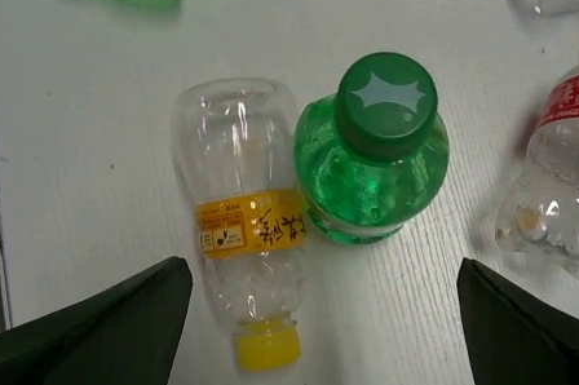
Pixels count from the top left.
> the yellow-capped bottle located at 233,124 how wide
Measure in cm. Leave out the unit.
5.2
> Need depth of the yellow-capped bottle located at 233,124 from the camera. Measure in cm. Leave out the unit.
26.6
